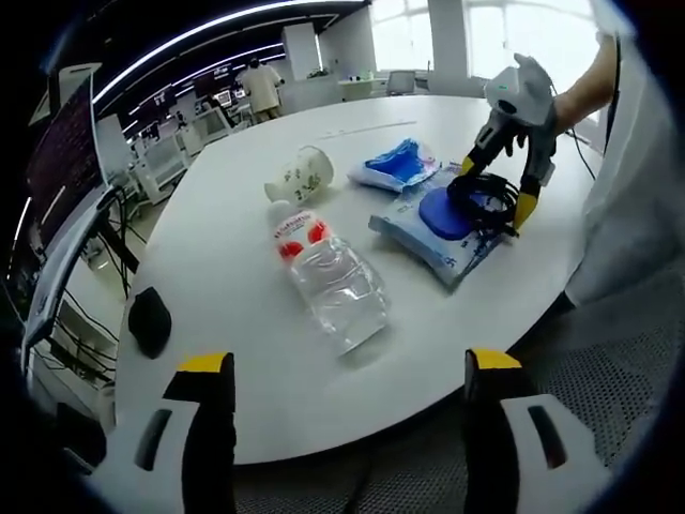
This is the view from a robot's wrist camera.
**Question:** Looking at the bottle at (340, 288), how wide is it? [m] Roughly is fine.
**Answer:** The bottle at (340, 288): about 0.05m.

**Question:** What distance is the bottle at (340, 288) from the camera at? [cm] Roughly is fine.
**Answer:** 16cm, roughly.

